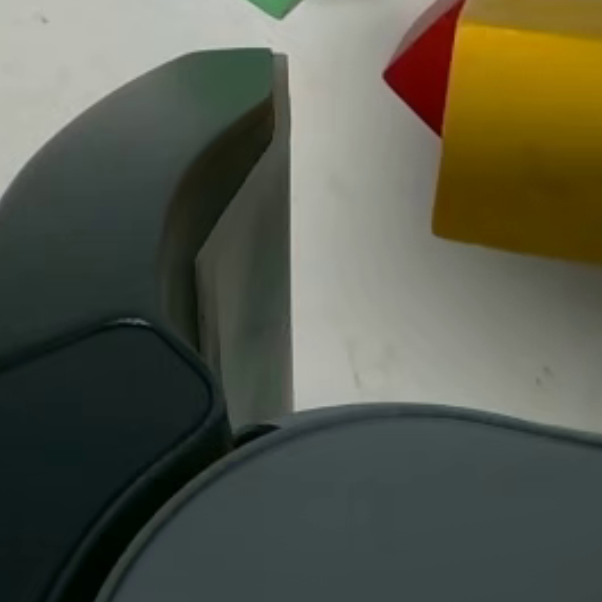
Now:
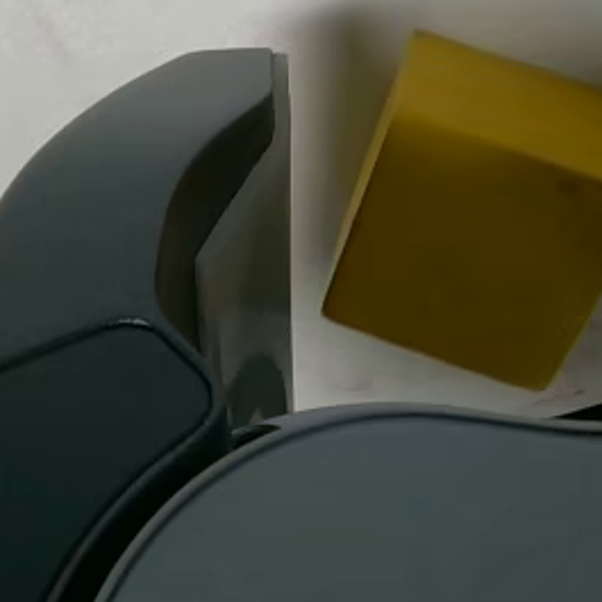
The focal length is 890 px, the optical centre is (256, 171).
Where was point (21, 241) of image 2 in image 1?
on the gripper
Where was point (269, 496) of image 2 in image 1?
on the gripper
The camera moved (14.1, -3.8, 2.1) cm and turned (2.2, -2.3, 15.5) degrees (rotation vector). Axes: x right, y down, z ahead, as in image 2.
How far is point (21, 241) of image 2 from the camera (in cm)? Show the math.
In image 1: it moves with the camera, so can't triangulate
Depth by eye ~ 8.5 cm
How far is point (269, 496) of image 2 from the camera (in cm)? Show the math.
In image 1: it moves with the camera, so can't triangulate
Depth by eye ~ 5.9 cm
